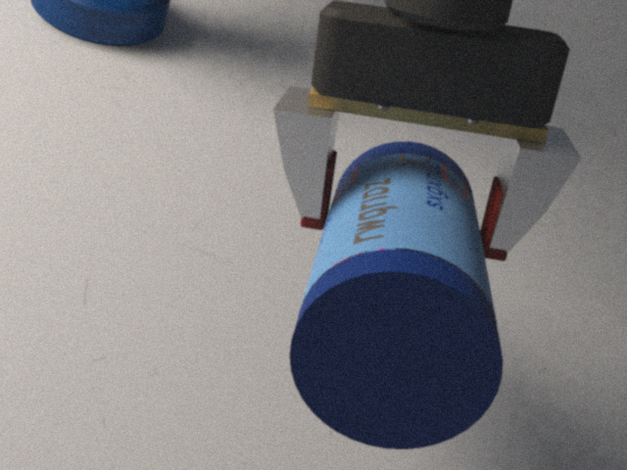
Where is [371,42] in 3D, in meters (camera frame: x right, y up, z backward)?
(0.021, 0.070, -0.260)

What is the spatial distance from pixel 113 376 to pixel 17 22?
0.330 metres

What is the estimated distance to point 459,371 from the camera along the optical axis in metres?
0.221

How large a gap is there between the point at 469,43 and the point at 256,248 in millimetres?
230

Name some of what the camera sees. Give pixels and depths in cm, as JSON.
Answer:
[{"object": "bottle", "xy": [399, 305], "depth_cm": 21.4}]

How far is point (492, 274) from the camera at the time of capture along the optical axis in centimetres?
51.1

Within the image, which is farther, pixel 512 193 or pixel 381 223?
pixel 512 193

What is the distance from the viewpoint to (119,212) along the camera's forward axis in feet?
1.429

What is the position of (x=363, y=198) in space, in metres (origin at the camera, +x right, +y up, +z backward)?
(0.019, 0.014, -0.271)

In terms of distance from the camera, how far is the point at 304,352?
8.87 inches

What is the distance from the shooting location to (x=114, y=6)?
543 mm

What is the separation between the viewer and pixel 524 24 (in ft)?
2.980

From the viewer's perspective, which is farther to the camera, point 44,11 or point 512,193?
point 44,11

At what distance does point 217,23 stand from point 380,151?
0.384m

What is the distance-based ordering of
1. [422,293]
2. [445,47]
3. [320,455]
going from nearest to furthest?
[422,293] < [445,47] < [320,455]

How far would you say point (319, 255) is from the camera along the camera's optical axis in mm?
256

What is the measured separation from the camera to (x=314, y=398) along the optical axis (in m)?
0.232

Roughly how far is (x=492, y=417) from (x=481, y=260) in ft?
0.633
